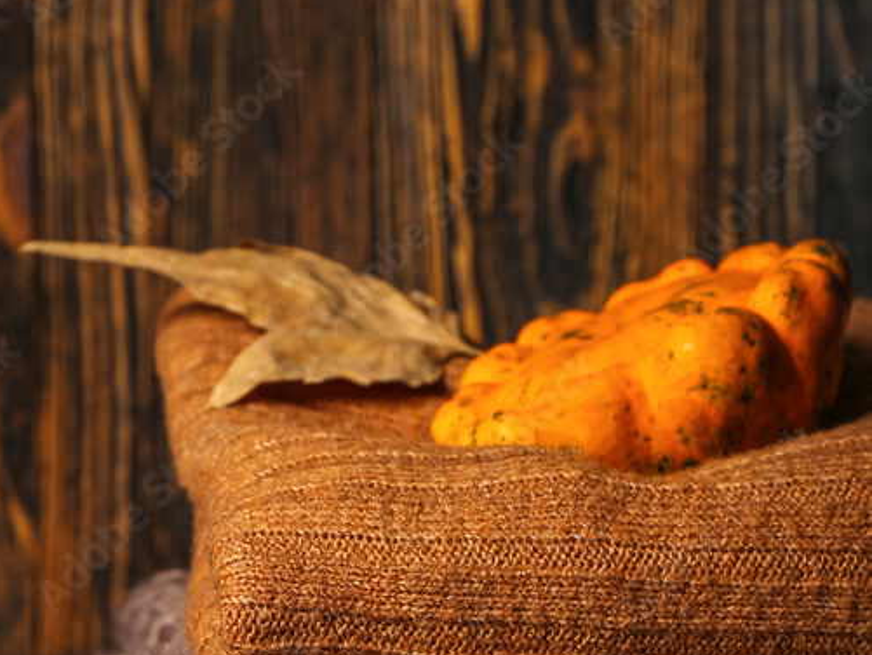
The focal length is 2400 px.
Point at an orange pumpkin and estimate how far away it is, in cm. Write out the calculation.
Location: (669, 364)
Edges: (432, 427), (846, 316)
Size in pixels = √((846 − 432)² + (427 − 316)²) = 429 px
True size ≈ 10.3 cm
Depth = focal length × true size ÷ size in pixels = 2400 × 10.3 ÷ 429 = 57.6 cm
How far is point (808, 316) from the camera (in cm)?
58.2
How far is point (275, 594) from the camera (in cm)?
52.0
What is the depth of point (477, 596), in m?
0.525
